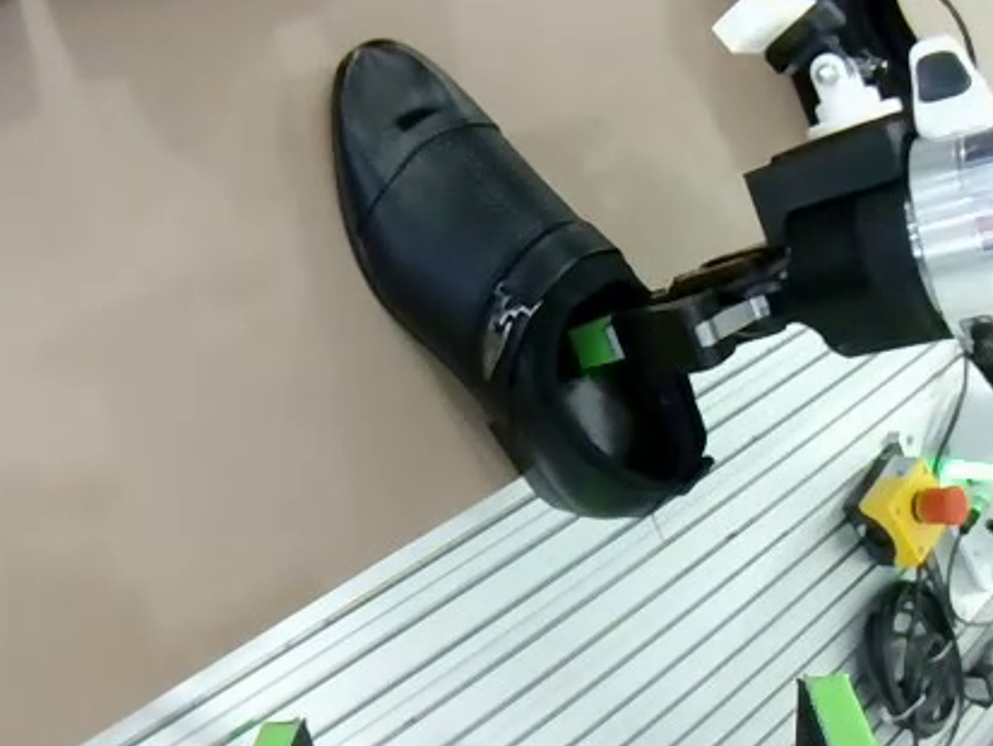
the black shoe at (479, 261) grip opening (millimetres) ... 96
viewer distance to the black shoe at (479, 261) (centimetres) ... 39.0
